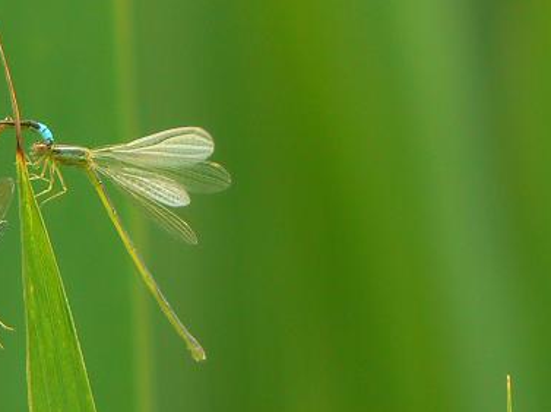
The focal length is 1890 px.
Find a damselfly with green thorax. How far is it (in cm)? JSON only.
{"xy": [146, 183], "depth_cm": 18.8}
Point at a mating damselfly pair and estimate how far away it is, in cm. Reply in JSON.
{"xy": [117, 165], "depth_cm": 17.9}
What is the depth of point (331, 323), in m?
0.22
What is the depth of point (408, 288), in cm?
20.8
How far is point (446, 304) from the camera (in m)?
0.21
